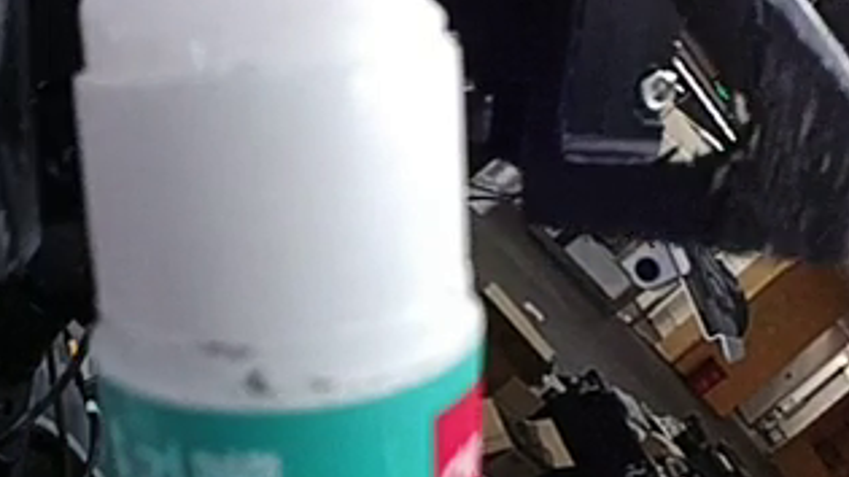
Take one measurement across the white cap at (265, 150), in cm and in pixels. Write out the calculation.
True size ≈ 2.0 cm
Edges: (85, 163), (462, 136)
Apparent size = sqrt((462 - 85)^2 + (163 - 136)^2) = 378 px
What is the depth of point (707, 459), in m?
3.757
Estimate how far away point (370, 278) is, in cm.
4.8
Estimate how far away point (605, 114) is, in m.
0.133
